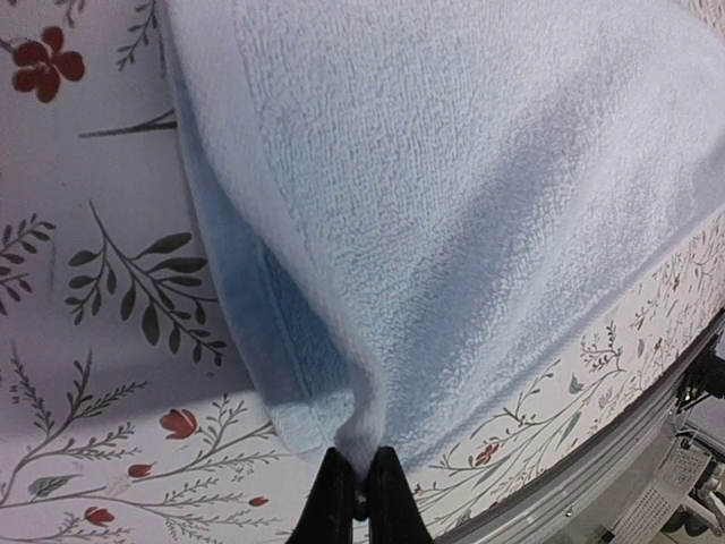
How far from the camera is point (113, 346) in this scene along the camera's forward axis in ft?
0.286

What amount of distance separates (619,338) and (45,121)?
31.0 cm

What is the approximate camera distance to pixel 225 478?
115mm

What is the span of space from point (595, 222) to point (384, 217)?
100 millimetres

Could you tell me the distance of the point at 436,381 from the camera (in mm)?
113

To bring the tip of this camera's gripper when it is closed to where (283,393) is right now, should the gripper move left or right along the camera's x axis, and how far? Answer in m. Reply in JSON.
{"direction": "left", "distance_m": 0.021}

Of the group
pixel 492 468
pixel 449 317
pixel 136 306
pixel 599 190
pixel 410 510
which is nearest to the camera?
pixel 410 510

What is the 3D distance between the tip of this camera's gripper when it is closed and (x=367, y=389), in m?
0.020

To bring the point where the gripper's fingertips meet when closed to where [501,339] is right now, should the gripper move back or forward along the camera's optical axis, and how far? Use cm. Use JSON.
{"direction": "forward", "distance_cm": 2.9}

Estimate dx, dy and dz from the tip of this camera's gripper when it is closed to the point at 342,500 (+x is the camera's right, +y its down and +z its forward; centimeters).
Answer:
(-0.4, -0.4, -2.4)

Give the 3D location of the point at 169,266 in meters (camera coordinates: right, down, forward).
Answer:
(-0.048, 0.000, 0.089)

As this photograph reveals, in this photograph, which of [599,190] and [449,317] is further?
[599,190]

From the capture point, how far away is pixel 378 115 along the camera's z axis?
0.082 meters

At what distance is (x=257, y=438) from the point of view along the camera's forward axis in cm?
11.6

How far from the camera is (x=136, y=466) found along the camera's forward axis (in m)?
0.099

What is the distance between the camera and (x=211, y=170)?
0.244 feet

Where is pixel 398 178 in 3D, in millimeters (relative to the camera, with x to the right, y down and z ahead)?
(9, -21, 89)

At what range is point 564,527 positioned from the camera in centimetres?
34.7

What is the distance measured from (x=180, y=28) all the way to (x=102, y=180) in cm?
4.0

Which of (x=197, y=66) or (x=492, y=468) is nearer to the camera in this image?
(x=197, y=66)

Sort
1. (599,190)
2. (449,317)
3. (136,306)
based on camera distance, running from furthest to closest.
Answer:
1. (599,190)
2. (449,317)
3. (136,306)

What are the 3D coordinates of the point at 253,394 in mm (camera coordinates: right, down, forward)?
(-32, 39, 111)

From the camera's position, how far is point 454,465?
173 mm

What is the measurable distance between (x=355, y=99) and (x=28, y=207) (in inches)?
3.22

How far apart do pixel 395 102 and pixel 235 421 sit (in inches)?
4.01

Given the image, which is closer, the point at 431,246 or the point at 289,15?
the point at 289,15

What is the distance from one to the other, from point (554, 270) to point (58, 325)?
0.159 meters
